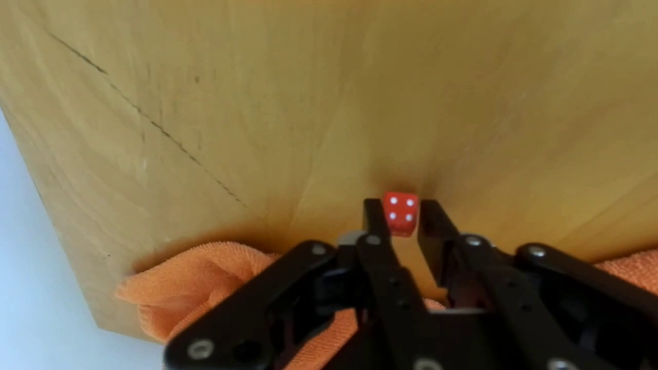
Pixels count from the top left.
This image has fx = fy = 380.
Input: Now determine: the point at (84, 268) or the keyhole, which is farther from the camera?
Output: I can't find the keyhole in this picture.
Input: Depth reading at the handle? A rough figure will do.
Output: I don't see the handle anywhere in the frame.
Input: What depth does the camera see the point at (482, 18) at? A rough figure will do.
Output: 115 millimeters
